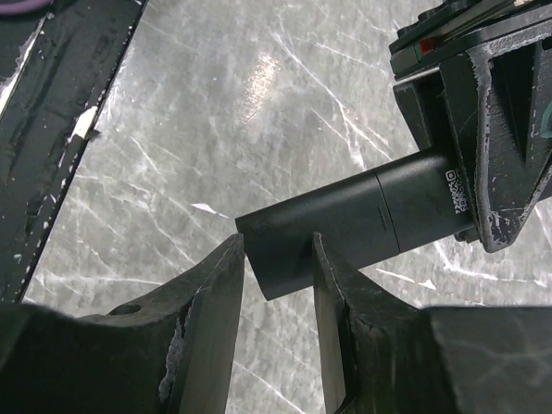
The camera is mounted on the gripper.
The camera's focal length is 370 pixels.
1. What's the range from the camera to point [439, 290]?
about 46.7 cm
2. Find the depth of point [508, 300].
about 51.3 cm
3. Let me know whether point [337, 43] is farther from the camera than 81 cm. (Y/N)
N
4. Which of these two is further from the camera: point [162, 395], point [214, 272]?
point [214, 272]
